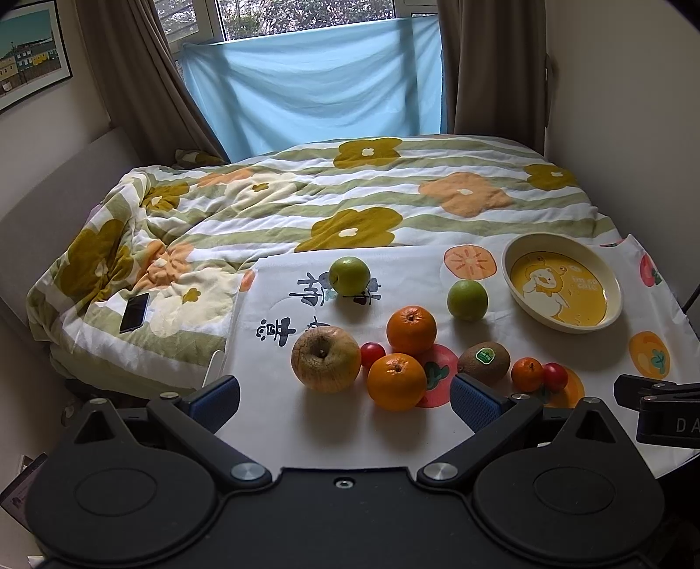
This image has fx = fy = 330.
What's the brown apple's width, in cm? Answer: 7.2
Which has the larger distance to the camera, the brown apple or the flowered quilt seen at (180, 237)? Answer: flowered quilt
Report the depth value at the phone. [cm] Answer: 77.9
Let me check the distance from the kiwi seen at (487, 360) to the flowered quilt seen at (180, 237). [cm] Answer: 103.9
